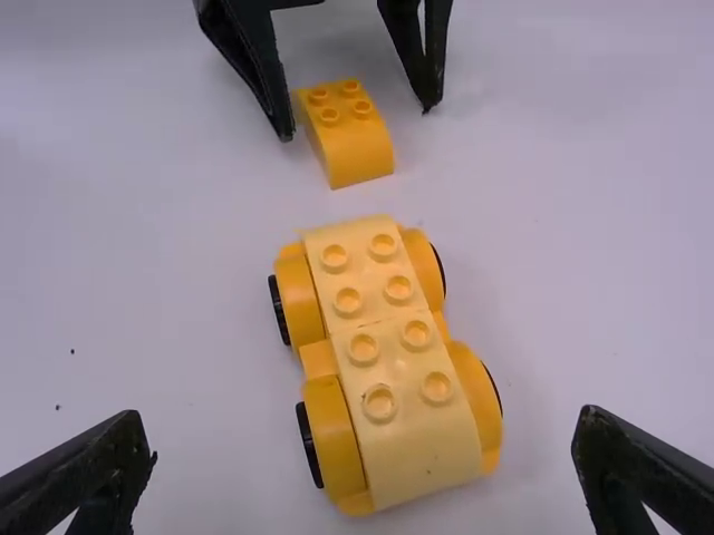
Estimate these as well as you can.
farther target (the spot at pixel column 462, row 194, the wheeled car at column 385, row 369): the spot at pixel column 462, row 194
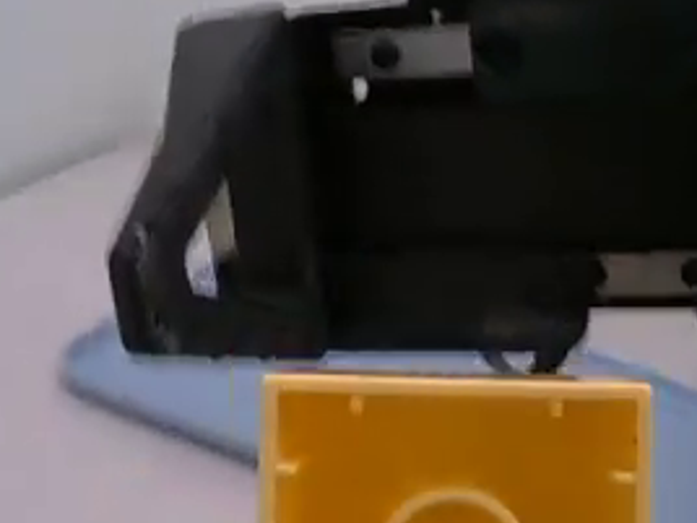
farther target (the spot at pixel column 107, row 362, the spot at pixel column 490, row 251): the spot at pixel column 107, row 362
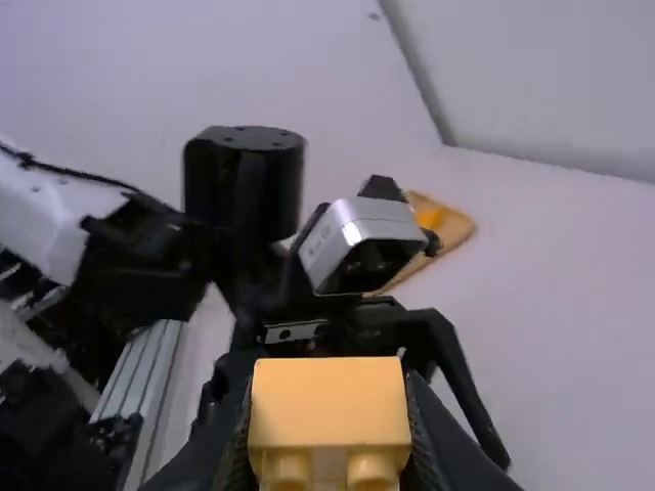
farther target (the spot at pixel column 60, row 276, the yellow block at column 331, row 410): the spot at pixel column 60, row 276
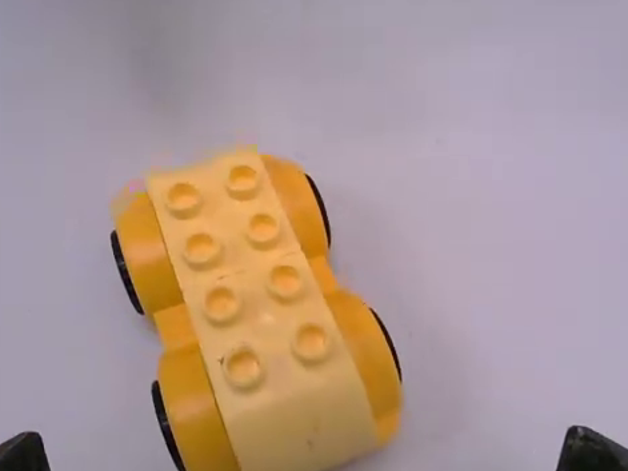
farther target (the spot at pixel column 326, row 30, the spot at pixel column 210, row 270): the spot at pixel column 326, row 30
